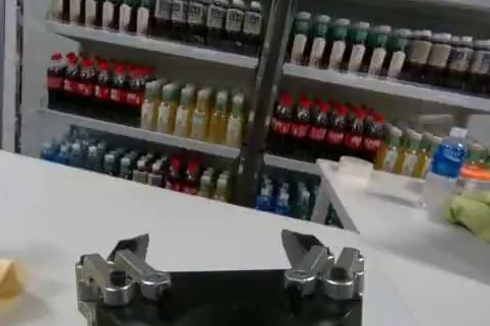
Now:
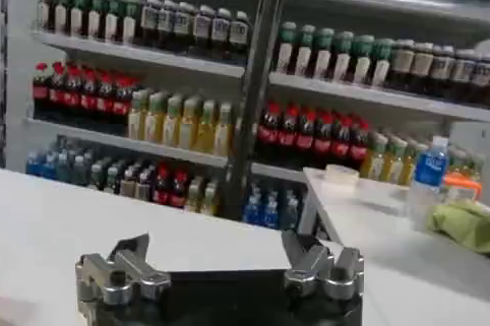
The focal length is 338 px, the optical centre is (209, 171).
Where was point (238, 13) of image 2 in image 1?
[252, 3]
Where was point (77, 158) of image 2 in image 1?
[91, 149]
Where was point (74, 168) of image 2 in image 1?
[87, 158]
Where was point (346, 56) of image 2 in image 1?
[361, 47]
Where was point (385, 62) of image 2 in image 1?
[402, 53]
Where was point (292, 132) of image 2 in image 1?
[305, 124]
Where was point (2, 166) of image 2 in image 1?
[18, 155]
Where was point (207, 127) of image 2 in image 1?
[220, 118]
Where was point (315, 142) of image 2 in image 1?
[328, 134]
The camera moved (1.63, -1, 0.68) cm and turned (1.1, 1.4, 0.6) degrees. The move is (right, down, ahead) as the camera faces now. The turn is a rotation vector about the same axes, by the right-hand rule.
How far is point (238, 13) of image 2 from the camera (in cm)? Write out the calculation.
Match in image 1: (252, 3)
Lens distortion: small
Corrected for the turn = (252, 3) rotated by (-1.1, -1.4, -0.6) degrees = (242, 11)
Disparity in x = 242 − 238 = 4 px, too small to triangulate
Estimated depth ≈ 129.7 cm
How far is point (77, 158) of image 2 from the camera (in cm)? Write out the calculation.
Match in image 1: (91, 149)
Lens distortion: small
Corrected for the turn = (91, 149) rotated by (-1.1, -1.4, -0.6) degrees = (82, 157)
Disparity in x = 82 − 77 = 5 px, too small to triangulate
Estimated depth ≈ 144.6 cm
